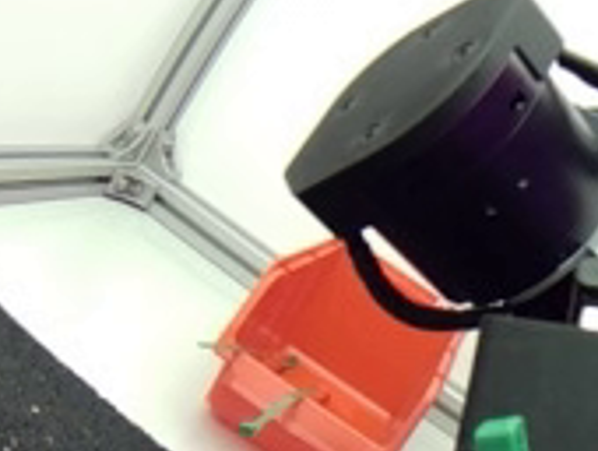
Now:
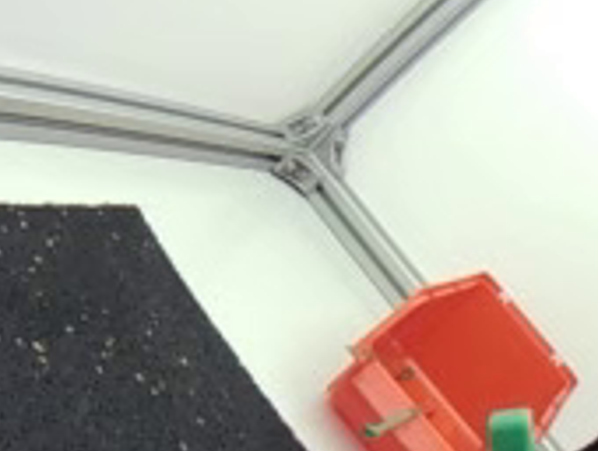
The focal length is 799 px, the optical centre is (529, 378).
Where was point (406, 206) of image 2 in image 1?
[246, 191]
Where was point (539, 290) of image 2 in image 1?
hidden
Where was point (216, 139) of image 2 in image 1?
[33, 173]
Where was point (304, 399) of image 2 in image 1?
[179, 416]
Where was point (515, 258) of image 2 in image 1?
hidden
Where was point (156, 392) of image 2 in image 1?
out of view
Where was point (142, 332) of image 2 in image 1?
out of view
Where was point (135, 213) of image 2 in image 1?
out of view
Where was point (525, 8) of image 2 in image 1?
out of view
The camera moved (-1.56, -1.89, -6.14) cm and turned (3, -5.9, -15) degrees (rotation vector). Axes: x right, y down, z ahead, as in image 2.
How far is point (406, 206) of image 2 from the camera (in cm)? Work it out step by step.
Same point in image 1: (246, 191)
Lens distortion: too large to triangulate
Estimated depth ≈ 90.6 cm
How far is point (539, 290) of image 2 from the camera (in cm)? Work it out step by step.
Same point in image 1: hidden, so can't triangulate
Estimated depth ≈ 88.6 cm
